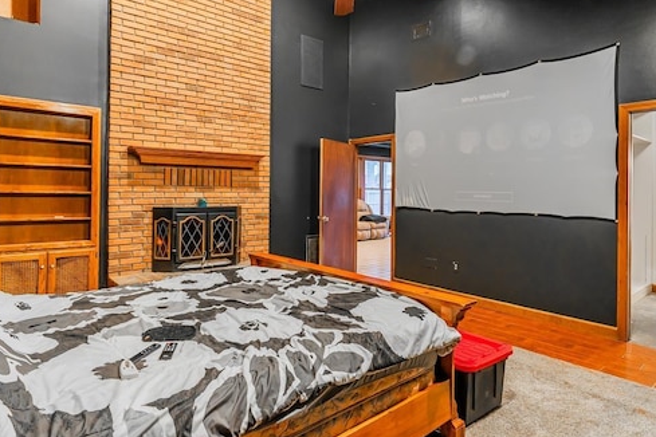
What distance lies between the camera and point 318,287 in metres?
2.55

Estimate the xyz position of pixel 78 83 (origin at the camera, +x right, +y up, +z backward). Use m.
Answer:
(-2.35, 1.28, -4.28)

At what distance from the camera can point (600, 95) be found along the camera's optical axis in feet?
12.4

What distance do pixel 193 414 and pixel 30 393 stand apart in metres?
0.45

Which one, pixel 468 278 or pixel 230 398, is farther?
pixel 468 278

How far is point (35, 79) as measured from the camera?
4.06m

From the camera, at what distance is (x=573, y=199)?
4041 mm

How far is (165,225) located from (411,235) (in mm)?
2874

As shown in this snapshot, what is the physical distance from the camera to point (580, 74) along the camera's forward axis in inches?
154

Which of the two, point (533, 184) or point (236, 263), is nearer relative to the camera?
point (533, 184)

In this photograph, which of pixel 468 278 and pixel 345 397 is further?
pixel 468 278

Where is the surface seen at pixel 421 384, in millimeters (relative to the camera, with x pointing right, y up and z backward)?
(443, -771, -2105)

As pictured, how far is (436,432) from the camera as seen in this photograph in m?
2.40

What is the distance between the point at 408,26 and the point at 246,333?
4.85 meters

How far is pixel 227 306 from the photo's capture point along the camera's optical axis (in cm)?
223

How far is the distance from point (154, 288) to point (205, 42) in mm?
3394

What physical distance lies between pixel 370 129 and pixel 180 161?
102 inches

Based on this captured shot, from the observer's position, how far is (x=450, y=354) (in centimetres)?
221

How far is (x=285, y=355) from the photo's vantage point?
5.26 feet

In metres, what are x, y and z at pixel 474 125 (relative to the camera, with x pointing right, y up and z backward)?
(1.63, 1.04, -4.80)

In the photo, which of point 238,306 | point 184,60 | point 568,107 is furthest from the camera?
point 184,60

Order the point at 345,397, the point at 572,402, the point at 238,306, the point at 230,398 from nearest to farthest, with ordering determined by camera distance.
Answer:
the point at 230,398
the point at 345,397
the point at 238,306
the point at 572,402

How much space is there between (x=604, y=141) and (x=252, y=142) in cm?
379
